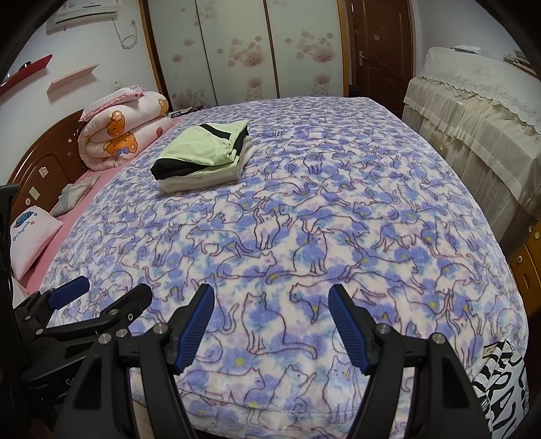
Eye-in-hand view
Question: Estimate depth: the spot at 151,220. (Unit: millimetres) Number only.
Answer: 518

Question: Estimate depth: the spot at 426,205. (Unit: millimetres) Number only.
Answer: 401

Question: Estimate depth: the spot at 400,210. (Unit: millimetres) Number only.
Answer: 412

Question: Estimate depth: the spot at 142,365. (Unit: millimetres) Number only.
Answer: 57

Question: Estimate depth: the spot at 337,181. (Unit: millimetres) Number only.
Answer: 514

